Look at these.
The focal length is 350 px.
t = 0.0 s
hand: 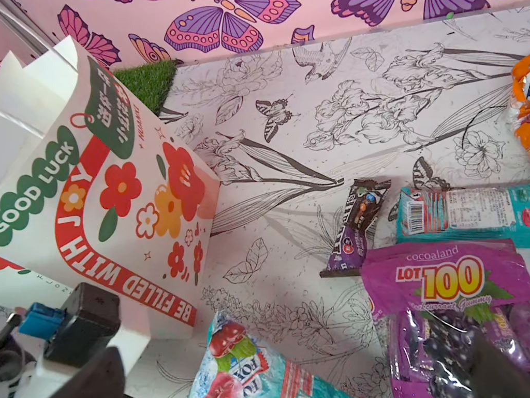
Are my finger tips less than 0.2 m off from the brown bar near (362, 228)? no
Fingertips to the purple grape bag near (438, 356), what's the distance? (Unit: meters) 0.227
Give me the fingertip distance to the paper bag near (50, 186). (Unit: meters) 0.246
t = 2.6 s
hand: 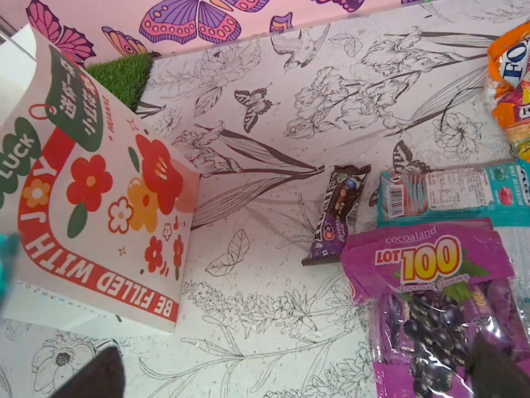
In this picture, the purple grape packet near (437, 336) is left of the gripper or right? right
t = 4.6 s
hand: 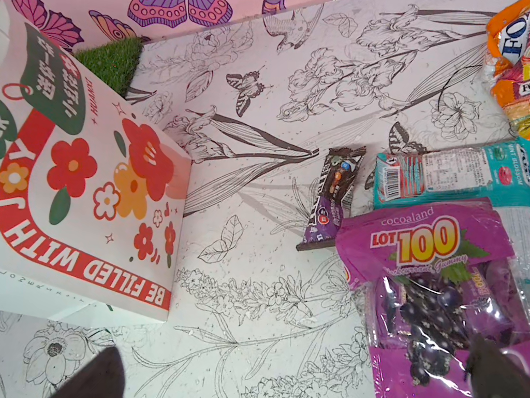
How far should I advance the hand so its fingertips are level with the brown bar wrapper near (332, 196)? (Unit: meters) 0.267
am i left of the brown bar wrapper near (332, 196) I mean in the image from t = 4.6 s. yes
